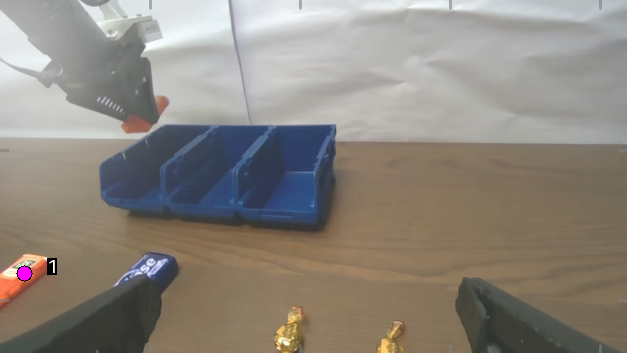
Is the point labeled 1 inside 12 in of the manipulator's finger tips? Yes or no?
No
